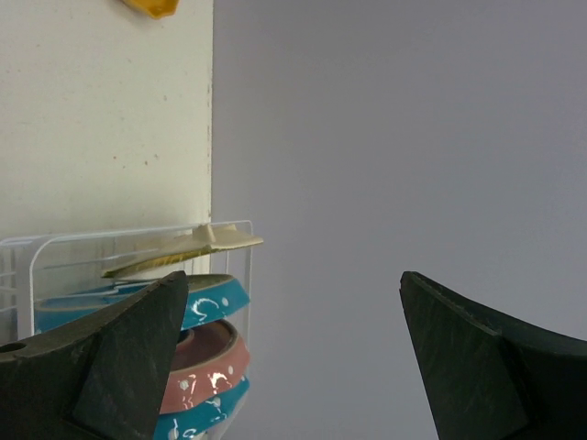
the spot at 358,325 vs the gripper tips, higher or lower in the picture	lower
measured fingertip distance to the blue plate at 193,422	20 centimetres
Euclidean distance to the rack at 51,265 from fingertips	32 centimetres
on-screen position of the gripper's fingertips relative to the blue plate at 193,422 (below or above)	above
